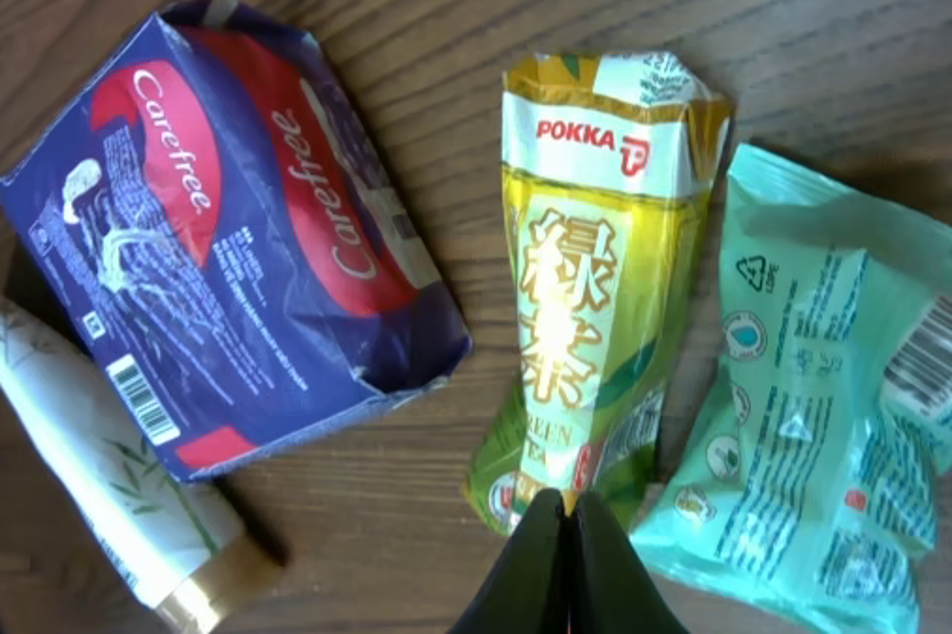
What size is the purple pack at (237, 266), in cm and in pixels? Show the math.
Physical size ≈ 12.2 cm
Edges: (118, 51), (328, 431)
Apparent size = √((328 − 118)² + (431 − 51)²) = 434 px
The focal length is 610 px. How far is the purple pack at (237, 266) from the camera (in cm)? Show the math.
Depth = focal length × physical size / apparent size = 610 × 12.2 / 434 = 17.1 cm
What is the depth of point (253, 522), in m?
0.305
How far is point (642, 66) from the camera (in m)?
0.138
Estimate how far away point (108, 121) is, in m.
0.174
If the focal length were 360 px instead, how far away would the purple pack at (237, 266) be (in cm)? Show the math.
Depth = focal length × physical size / apparent size = 360 × 12.2 / 434 = 10.1 cm
